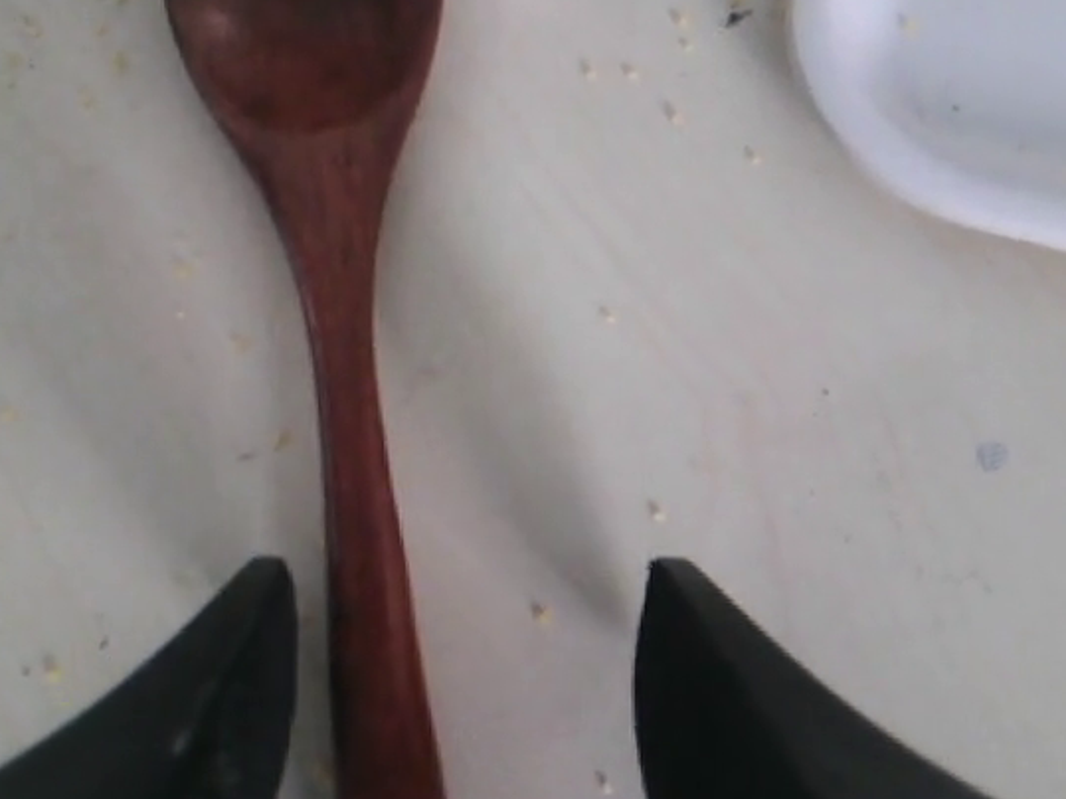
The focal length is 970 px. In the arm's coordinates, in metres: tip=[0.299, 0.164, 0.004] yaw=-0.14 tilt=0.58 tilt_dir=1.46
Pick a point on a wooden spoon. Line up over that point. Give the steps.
Wooden spoon: at (343, 329)
Going straight down, the gripper lands at: (471, 624)
Error right in the picture ≈ -0.019 m
Error up in the picture ≈ 0.041 m
Picture right, in the arm's axes = (cos(yaw), sin(yaw)) = (cos(-0.14), sin(-0.14)) = (0.990, -0.140)
Picture up, in the arm's axes = (-sin(yaw), cos(yaw)) = (0.140, 0.990)
Move = error right · picture right + error up · picture up = -0.019 · (0.990, -0.140) + 0.041 · (0.140, 0.990) = (-0.013, 0.043) m
New position = tip + move = (0.299, 0.164) + (-0.013, 0.043) = (0.286, 0.207) m
Length of the move = √((-0.013)² + 0.043²) = 0.045 m
Lined up to begin with (within 0.02 m)? 0.045 ≥ 0.02, so no
